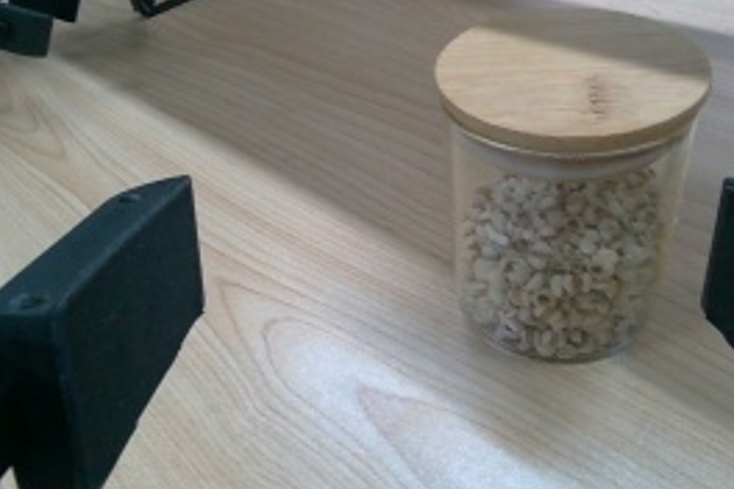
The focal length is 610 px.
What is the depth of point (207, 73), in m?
0.356
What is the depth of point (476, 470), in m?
0.158
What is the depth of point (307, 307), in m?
0.208
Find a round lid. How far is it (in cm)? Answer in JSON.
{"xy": [563, 81], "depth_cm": 14.5}
